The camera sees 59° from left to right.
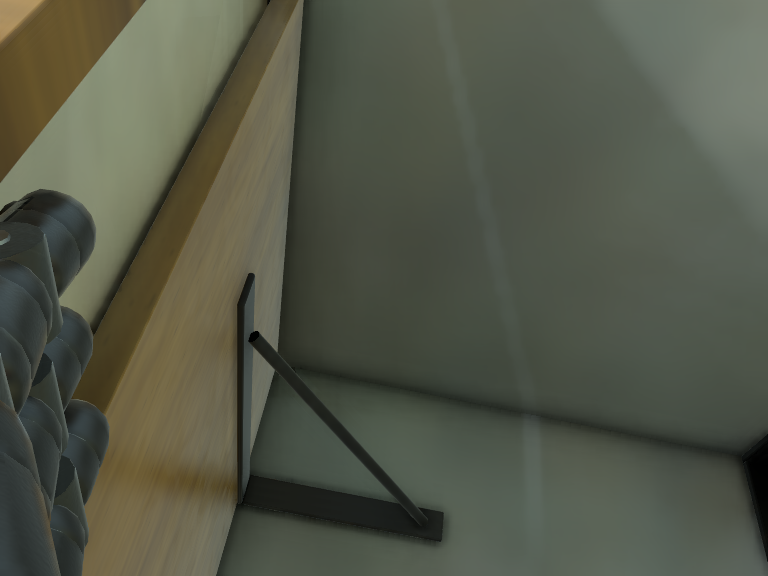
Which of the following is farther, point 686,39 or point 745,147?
point 745,147

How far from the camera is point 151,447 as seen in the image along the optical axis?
0.292m

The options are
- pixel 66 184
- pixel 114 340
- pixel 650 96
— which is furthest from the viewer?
pixel 650 96

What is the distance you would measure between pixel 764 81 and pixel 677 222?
0.128m

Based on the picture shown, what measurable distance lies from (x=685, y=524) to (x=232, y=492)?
0.469 m

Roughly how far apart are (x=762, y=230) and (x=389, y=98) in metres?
0.314

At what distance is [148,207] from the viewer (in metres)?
0.284

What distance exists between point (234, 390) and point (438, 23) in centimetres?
29.0

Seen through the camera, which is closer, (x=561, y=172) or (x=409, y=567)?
(x=561, y=172)

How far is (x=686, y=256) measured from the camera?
0.572 metres

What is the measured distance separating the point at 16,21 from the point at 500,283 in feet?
1.801

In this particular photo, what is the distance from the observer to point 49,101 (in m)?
0.111

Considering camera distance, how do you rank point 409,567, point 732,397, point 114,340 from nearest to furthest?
point 114,340, point 409,567, point 732,397

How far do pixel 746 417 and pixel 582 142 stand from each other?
1.343 ft

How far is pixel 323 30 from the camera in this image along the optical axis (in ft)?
1.523

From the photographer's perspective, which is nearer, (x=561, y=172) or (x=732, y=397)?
(x=561, y=172)

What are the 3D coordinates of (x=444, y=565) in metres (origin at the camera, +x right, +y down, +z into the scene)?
(0.057, 0.263, 0.646)

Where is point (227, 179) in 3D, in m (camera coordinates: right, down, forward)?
(-0.076, -0.053, 0.333)

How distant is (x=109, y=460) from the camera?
0.784 feet

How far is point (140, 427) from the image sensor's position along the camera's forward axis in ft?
0.883

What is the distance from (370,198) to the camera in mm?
569

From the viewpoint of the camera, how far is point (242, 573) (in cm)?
61.2

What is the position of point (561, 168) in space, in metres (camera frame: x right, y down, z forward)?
(0.136, -0.092, 0.522)
